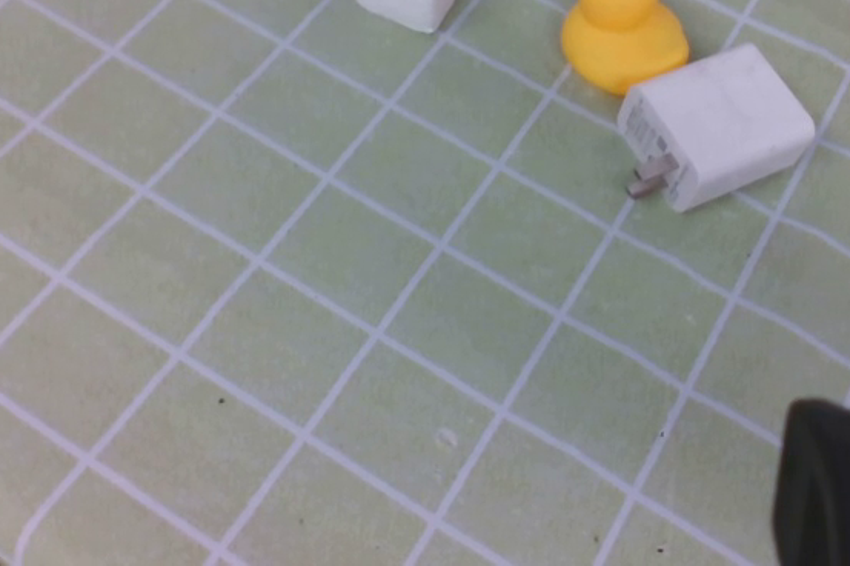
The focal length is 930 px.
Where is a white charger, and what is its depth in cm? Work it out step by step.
Position in the image: (718, 125)
Endpoints: (637, 158), (792, 94)
Span in the image = sqrt((792 - 637)^2 + (158 - 94)^2) = 168 px
Real span ≈ 6.2 cm
Depth = focal length * real span / span in the image = 930 * 6.2 / 168 = 34.3 cm
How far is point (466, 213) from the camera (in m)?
0.35
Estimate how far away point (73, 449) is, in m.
0.29
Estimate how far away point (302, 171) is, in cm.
34.8
